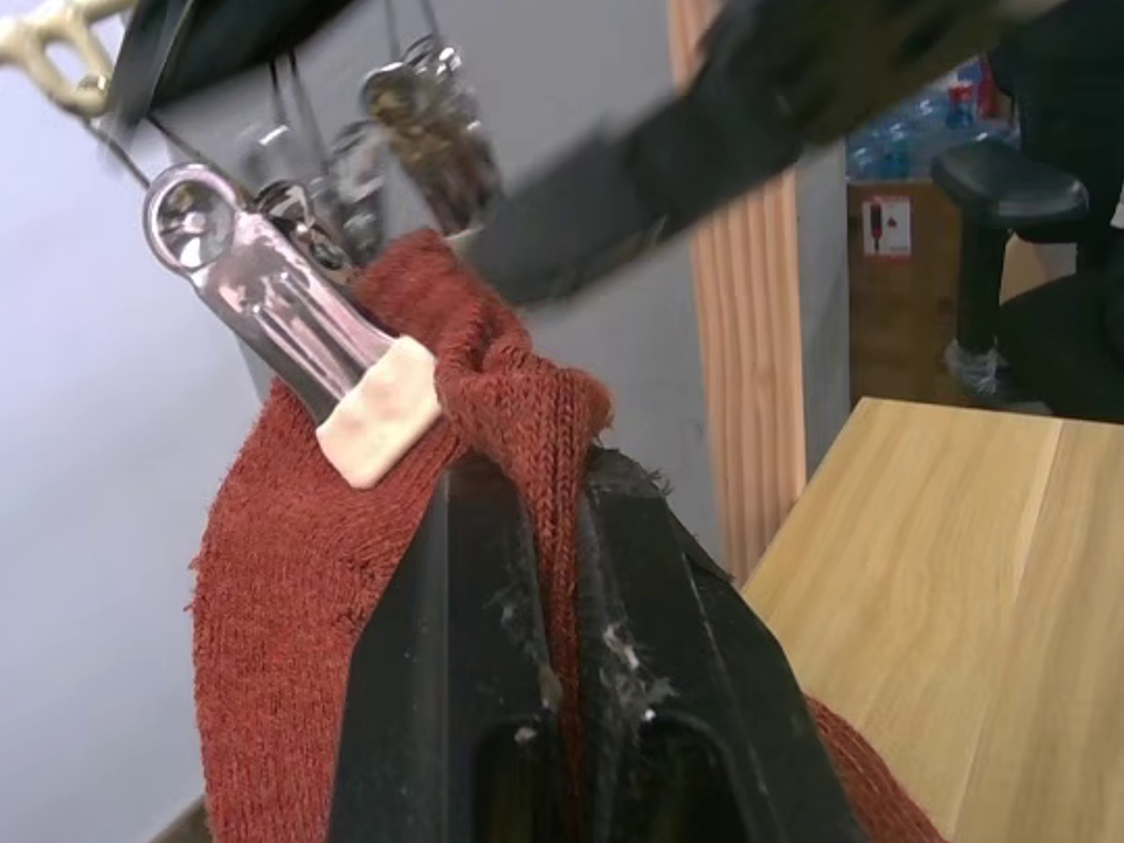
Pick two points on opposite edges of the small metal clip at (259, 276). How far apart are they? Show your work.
Actual span: about 1.7 cm
Edges: (219, 319), (293, 243)
Apparent span = sqrt((293 - 219)^2 + (319 - 243)^2) = 106 px
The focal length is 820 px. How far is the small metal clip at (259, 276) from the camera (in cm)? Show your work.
Depth = focal length * actual span / apparent span = 820 * 1.7 / 106 = 13.2 cm
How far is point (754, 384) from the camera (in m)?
0.39
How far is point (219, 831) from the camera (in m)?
0.10
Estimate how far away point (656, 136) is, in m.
0.12
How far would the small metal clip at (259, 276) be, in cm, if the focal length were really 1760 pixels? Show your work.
Depth = focal length * actual span / apparent span = 1760 * 1.7 / 106 = 28.2 cm
